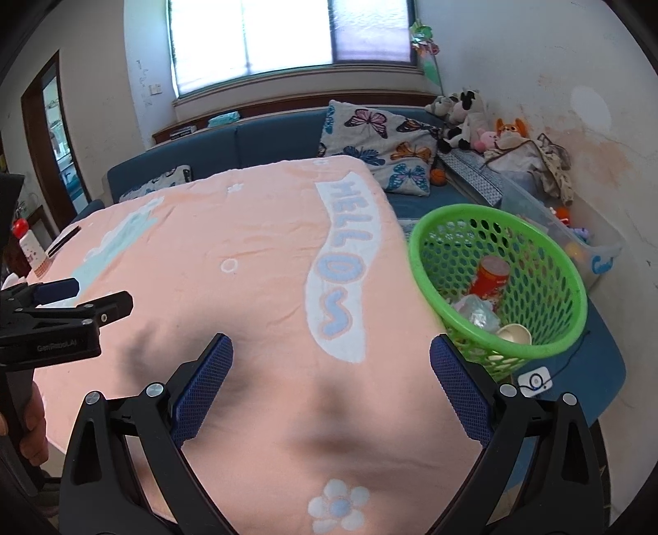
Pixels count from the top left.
[INFO] the point at column 419, row 301 camera depth: 9.8 inches.
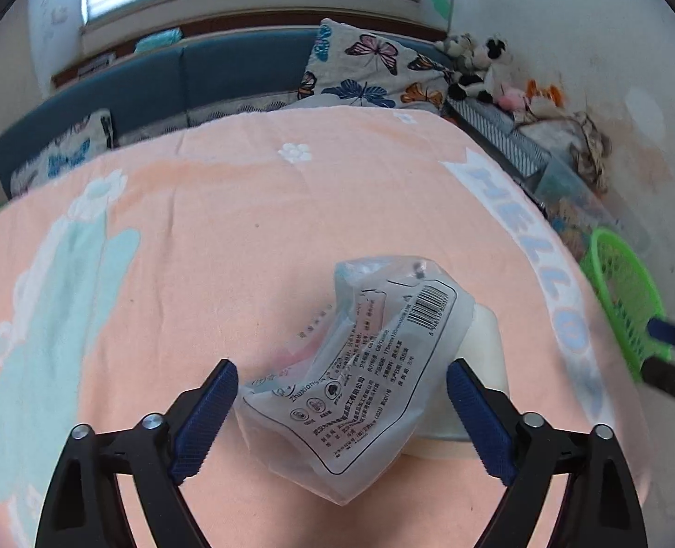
[INFO] the point at column 375, row 55 camera depth: 32.2 inches.
